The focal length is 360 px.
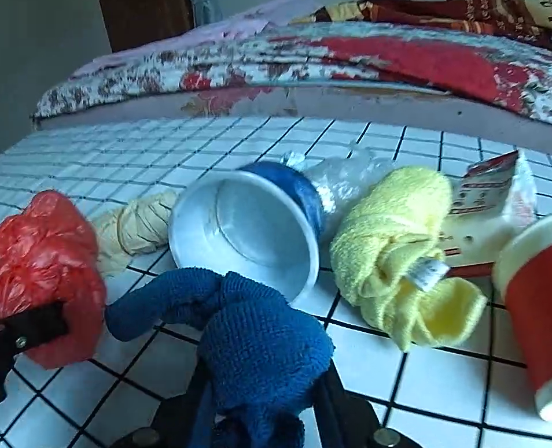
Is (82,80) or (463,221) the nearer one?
(463,221)

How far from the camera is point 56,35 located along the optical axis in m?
1.949

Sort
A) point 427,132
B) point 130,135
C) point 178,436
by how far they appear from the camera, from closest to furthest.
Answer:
1. point 178,436
2. point 427,132
3. point 130,135

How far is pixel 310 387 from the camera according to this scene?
0.101 metres

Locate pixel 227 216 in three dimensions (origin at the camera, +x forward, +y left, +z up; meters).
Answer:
(0.186, 0.025, 0.004)

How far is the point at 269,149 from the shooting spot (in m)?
0.392

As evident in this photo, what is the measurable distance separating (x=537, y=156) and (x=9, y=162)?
906 millimetres

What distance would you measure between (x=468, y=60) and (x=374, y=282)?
0.437 metres

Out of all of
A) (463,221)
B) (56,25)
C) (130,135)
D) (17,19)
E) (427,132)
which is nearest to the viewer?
(463,221)

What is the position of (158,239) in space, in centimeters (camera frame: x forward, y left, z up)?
(24.3, 8.3, -0.9)

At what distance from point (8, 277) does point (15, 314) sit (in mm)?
23

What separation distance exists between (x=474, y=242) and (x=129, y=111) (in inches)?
26.48

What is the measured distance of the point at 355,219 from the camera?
177 mm

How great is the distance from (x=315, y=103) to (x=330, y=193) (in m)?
0.332

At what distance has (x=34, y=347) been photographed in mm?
127

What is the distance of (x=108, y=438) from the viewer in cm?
13.8

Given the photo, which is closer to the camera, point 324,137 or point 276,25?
point 324,137

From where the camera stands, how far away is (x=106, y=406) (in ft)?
0.507

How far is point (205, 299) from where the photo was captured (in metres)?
0.131

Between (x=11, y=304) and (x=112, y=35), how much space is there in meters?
2.855

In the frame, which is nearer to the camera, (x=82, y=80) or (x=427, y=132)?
(x=427, y=132)

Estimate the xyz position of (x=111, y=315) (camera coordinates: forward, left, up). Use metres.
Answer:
(0.132, 0.067, -0.036)

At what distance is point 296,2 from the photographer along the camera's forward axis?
145.5cm
